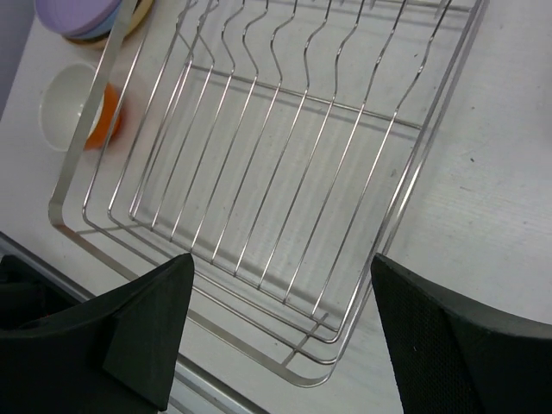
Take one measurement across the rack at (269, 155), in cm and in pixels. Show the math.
Actual size ≈ 32.0 cm
Edges: (97, 79), (408, 199)
Size in the image = √((408 − 97)² + (199 − 79)²) = 333 px
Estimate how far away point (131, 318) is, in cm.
9.1
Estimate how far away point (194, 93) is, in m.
0.415
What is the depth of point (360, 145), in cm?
33.1
